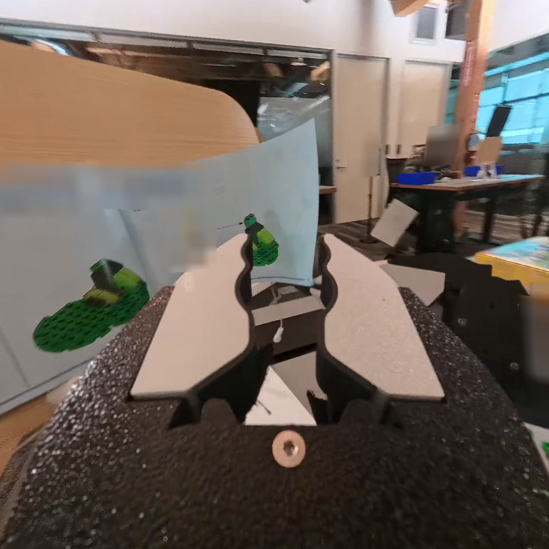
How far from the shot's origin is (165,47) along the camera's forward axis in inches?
119.43

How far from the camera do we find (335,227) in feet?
13.958

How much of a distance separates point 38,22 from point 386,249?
4.152 meters

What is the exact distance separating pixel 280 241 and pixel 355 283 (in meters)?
0.140

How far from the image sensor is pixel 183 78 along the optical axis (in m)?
3.241

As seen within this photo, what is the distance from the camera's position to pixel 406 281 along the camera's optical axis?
0.625 feet

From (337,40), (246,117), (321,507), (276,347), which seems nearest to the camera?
(321,507)

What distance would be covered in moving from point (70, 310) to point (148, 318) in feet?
0.427

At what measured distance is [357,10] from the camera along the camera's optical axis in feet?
11.179

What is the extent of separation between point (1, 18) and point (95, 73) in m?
3.921

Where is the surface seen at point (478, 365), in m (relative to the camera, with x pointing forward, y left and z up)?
(0.068, -0.051, -0.022)

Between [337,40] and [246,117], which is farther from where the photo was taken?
[337,40]

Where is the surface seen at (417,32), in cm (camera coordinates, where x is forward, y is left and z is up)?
(374.7, -212.2, 359.9)

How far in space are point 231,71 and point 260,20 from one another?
2.146 feet

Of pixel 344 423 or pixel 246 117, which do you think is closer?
pixel 344 423

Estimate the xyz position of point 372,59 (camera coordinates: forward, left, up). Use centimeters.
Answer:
(374.6, -143.7, 314.6)

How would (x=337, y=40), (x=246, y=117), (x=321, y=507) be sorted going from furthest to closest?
1. (x=337, y=40)
2. (x=246, y=117)
3. (x=321, y=507)

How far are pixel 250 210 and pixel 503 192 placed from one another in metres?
3.188

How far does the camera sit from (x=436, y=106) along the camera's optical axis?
170.55 inches

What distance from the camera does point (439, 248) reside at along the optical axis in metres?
2.645

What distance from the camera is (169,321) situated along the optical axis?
82mm

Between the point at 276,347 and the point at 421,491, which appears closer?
the point at 421,491

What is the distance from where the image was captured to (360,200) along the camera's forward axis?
175.80 inches
